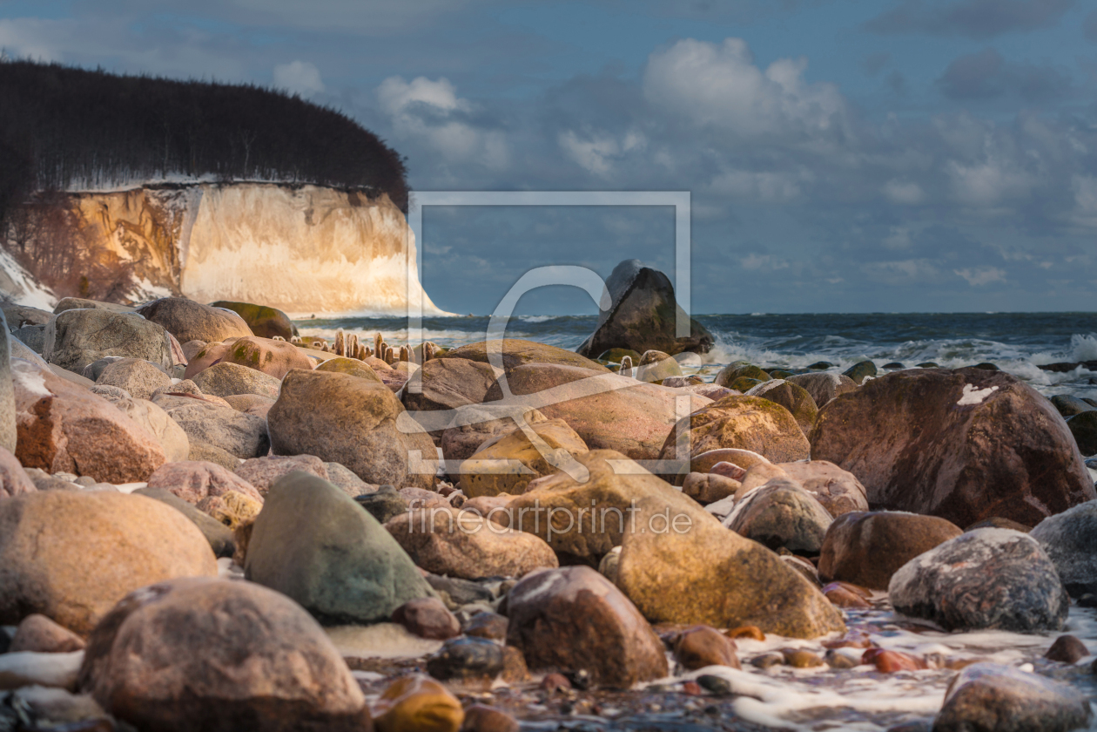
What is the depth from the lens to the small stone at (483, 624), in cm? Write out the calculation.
Edge pixels: (465, 624), (507, 632)
Actual size across the view ≈ 16.9 cm
Apparent size = √((507 − 465)² + (632 − 624)²) = 43 px
Focal length ≈ 810 px
Depth = focal length × actual size ÷ apparent size = 810 × 16.9 ÷ 43 = 318.3 cm
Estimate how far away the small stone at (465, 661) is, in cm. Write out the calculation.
Edge pixels: (427, 661), (503, 657)
Actual size across the view ≈ 26.6 cm
Apparent size = √((503 − 427)² + (661 − 657)²) = 76 px
Depth = focal length × actual size ÷ apparent size = 810 × 26.6 ÷ 76 = 283.5 cm
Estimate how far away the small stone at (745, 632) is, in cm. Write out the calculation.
Edge pixels: (725, 633), (765, 636)
Actual size across the view ≈ 16.3 cm
Apparent size = √((765 − 725)² + (636 − 633)²) = 40 px
Depth = focal length × actual size ÷ apparent size = 810 × 16.3 ÷ 40 = 330.1 cm
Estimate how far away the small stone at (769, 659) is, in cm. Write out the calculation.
Edge pixels: (751, 664), (784, 655)
Actual size across the view ≈ 12.7 cm
Apparent size = √((784 − 751)² + (664 − 655)²) = 34 px
Depth = focal length × actual size ÷ apparent size = 810 × 12.7 ÷ 34 = 302.6 cm
